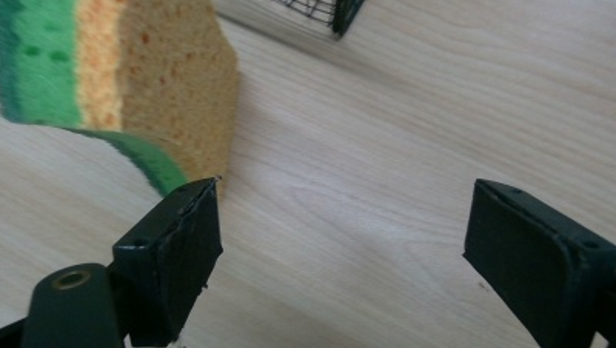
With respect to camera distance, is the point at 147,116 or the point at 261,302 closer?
the point at 147,116

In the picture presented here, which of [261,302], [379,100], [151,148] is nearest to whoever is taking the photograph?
[151,148]

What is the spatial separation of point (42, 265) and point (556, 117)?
26.1 cm

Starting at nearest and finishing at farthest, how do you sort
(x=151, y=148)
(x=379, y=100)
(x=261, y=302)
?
(x=151, y=148)
(x=261, y=302)
(x=379, y=100)

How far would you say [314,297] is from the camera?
0.148 metres

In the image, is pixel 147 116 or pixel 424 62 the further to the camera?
pixel 424 62

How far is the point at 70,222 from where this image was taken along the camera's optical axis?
155mm

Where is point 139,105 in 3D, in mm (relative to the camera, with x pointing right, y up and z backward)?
(-38, 15, -76)

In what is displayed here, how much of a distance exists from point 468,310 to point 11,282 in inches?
7.97

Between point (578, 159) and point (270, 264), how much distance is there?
0.538 feet

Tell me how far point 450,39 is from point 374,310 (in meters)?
0.150

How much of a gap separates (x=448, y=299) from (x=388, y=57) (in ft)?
0.414

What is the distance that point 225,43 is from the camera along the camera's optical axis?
0.143 m

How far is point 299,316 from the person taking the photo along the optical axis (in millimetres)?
146

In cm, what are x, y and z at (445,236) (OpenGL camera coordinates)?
(6.5, -2.9, -15.7)

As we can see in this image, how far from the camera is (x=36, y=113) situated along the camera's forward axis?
6.7 centimetres

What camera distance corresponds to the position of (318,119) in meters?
0.172

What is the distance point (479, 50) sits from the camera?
18.4 centimetres

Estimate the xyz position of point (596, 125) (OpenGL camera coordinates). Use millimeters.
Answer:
(153, 26, -174)

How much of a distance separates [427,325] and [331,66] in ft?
0.443

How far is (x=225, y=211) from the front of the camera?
6.22 inches

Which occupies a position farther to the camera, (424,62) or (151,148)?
(424,62)

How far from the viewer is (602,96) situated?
7.01 inches
